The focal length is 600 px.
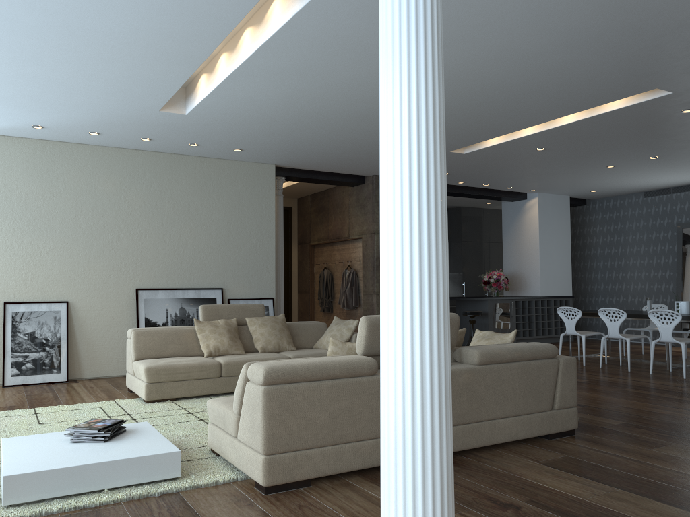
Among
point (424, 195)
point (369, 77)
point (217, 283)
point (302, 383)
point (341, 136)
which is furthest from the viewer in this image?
point (217, 283)

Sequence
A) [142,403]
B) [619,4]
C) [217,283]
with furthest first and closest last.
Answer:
1. [217,283]
2. [142,403]
3. [619,4]

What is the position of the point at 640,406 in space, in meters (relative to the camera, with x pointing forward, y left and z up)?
(5.58, -2.76, -1.38)

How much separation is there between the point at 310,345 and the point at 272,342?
1.92 feet

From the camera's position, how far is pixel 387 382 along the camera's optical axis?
146cm

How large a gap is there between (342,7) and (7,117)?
4.40 metres

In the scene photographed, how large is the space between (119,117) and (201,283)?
2.67m

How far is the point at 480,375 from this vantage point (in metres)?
4.03

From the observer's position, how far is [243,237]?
869 cm

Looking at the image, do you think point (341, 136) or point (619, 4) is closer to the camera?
point (619, 4)

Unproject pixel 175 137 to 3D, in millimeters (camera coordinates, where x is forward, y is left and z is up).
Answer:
(7374, 2091, 1493)

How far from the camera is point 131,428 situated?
4037 mm

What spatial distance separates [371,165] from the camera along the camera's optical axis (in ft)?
30.1

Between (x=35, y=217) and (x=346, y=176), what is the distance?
4709mm

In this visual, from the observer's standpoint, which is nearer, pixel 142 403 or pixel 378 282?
pixel 142 403

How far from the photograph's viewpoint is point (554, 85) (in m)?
5.58

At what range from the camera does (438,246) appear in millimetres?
1458

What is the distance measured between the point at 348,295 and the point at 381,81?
9044mm

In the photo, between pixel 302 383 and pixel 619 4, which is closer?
pixel 302 383

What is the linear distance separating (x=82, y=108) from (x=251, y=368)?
163 inches

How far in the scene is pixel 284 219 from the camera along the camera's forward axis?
12.3 meters

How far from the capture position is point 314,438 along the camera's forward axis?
3.39 metres

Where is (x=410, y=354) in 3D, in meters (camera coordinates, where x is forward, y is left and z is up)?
(1.42, -0.15, -0.23)
